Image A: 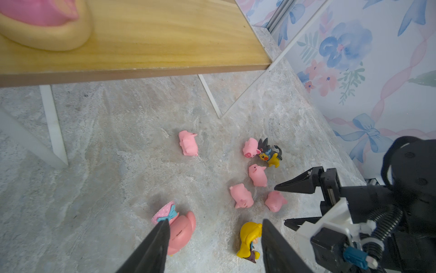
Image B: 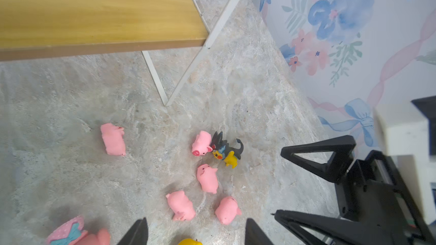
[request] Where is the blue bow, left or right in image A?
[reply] Right.
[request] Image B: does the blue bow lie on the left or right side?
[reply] Left.
